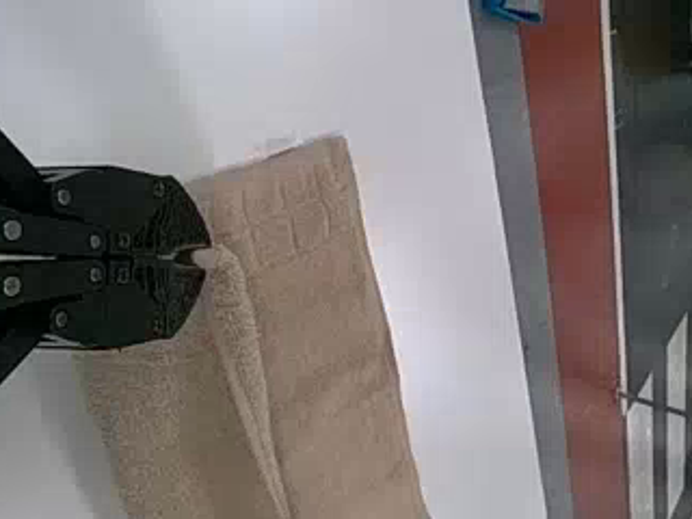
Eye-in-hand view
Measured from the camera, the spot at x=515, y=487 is 60.5 cm away.
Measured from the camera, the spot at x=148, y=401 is 26.0 cm away.
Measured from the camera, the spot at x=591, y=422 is 296.3 cm away.
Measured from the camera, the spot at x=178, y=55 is 26.5 cm away.
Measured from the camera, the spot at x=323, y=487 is 36.1 cm away.
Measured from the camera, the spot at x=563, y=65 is 218.5 cm away.
